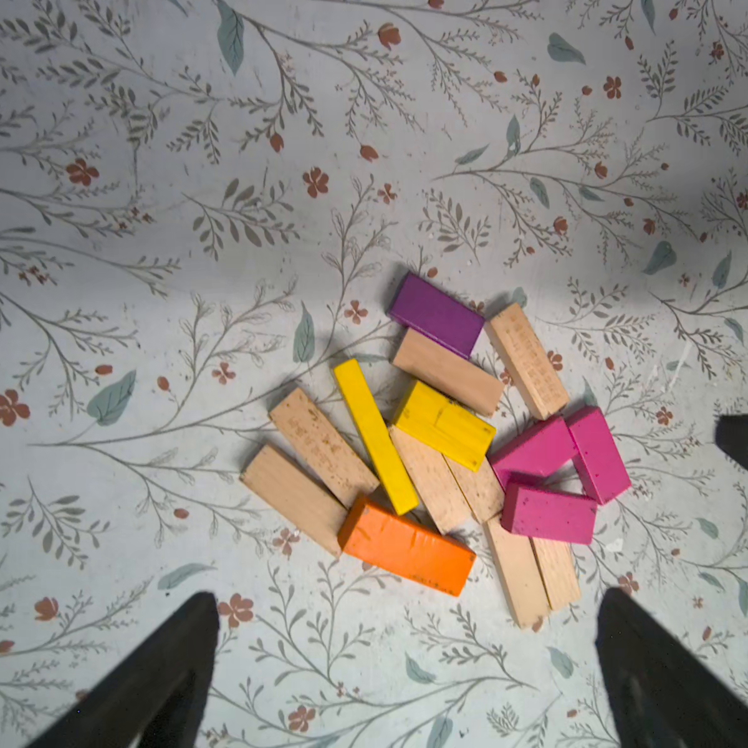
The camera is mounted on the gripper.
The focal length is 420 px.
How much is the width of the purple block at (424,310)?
approx. 28 mm
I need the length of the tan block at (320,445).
approx. 70 mm
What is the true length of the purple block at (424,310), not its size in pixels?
approx. 58 mm
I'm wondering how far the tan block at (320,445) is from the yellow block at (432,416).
approx. 69 mm
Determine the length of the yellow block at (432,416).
approx. 60 mm
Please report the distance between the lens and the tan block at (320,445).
approx. 250 mm
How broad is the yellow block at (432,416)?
approx. 29 mm
